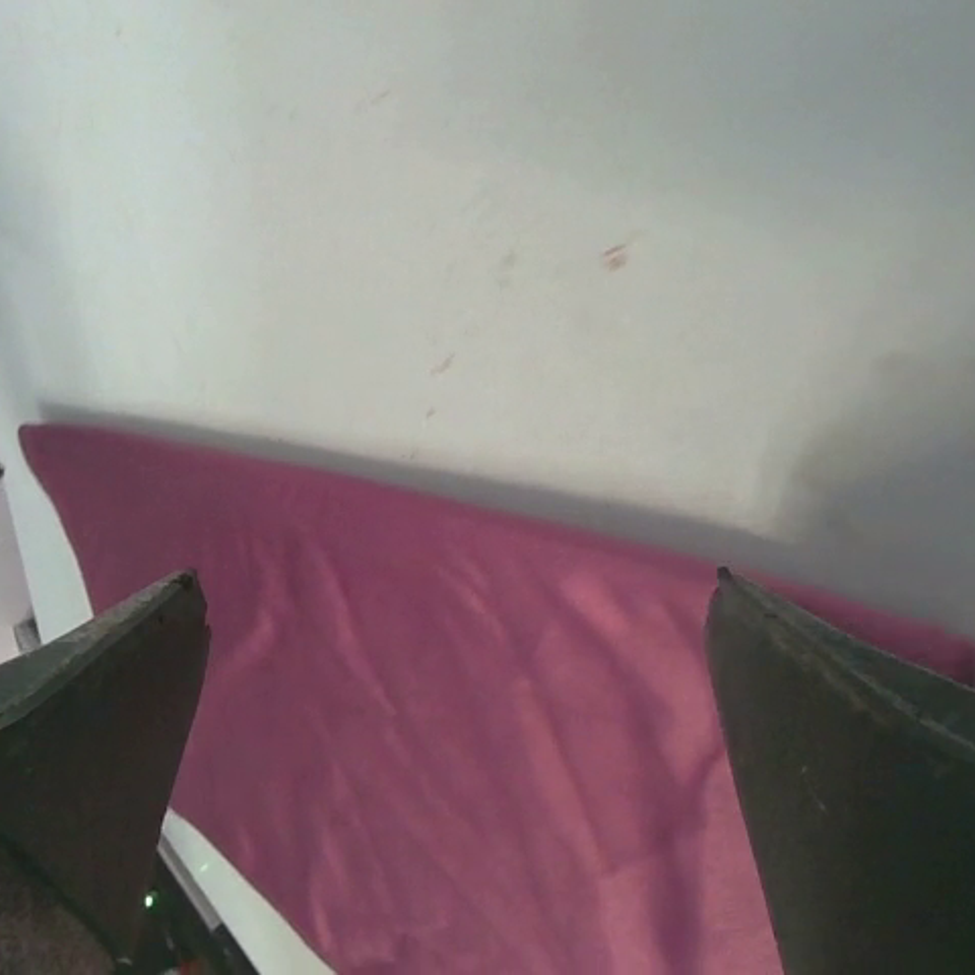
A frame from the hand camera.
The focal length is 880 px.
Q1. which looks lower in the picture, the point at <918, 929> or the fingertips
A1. The point at <918, 929> is lower in the picture.

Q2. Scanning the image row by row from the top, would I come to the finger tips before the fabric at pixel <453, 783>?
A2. Yes.

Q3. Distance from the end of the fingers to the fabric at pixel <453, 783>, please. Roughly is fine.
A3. About 0.13 metres from the fabric at pixel <453, 783>.

